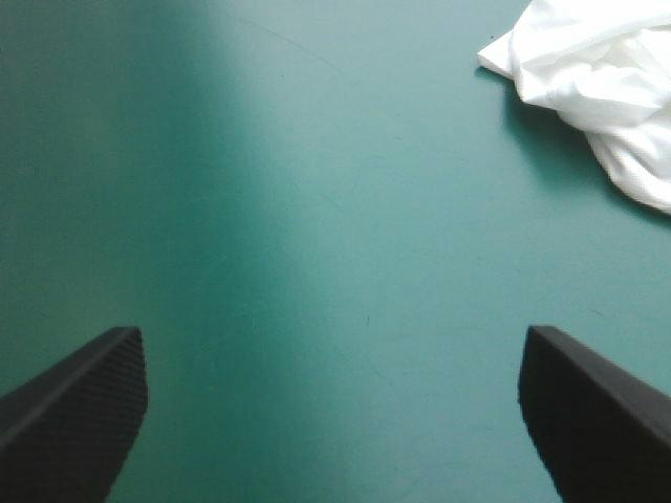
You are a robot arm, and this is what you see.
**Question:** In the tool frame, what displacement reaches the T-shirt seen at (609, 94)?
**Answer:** right: 16.3 cm; up: 3.5 cm; forward: 21.2 cm

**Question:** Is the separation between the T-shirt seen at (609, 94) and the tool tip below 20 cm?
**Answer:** no

